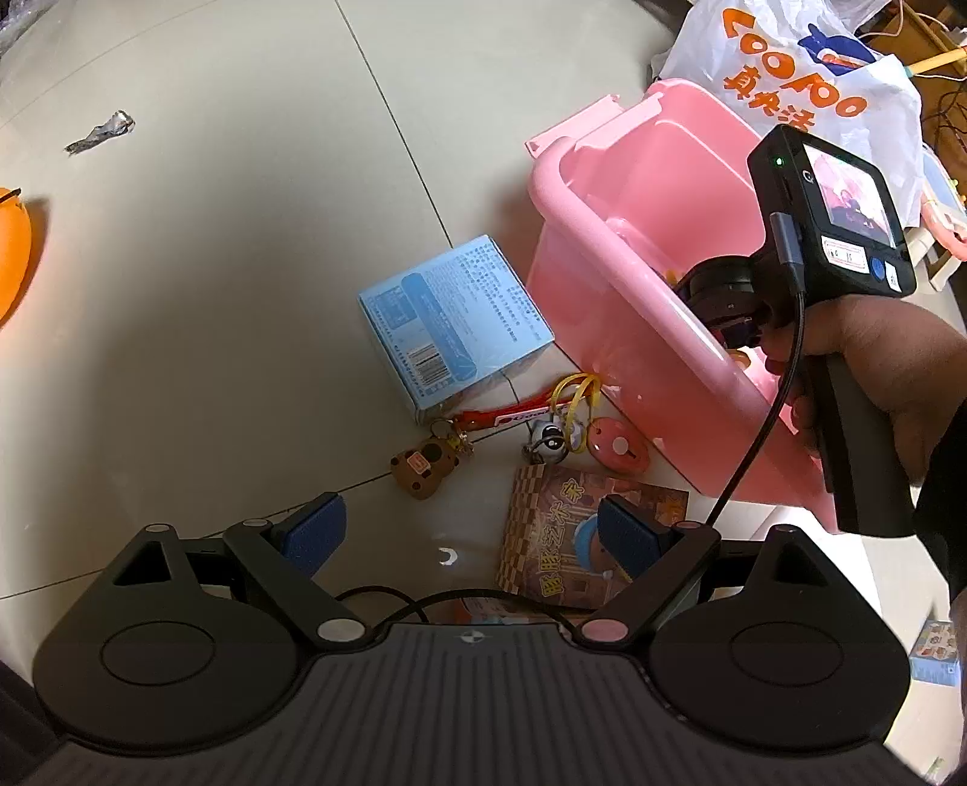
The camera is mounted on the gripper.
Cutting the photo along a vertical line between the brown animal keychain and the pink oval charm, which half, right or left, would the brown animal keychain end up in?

left

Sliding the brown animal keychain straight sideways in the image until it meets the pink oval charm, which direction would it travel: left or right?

right

